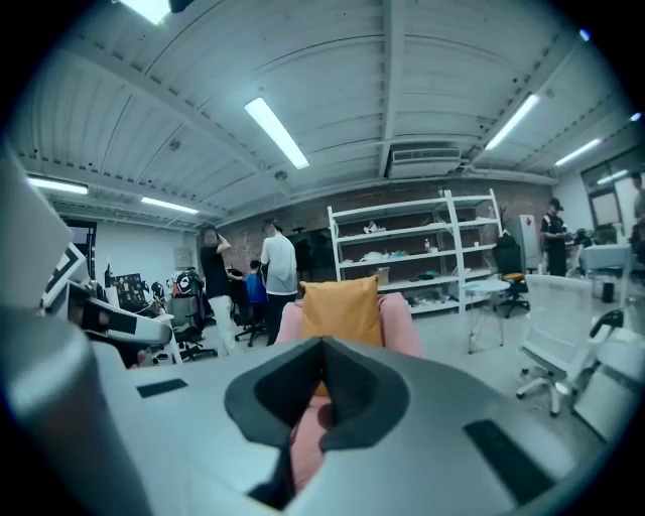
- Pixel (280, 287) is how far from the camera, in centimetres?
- 155.5 centimetres.
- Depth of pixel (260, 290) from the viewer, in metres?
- 2.193 metres.
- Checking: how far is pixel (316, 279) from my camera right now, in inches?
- 121.6 inches.
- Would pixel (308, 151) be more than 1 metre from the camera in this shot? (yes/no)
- Yes.
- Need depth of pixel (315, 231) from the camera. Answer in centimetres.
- 265.5 centimetres.
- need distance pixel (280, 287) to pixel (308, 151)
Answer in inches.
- 82.4 inches.
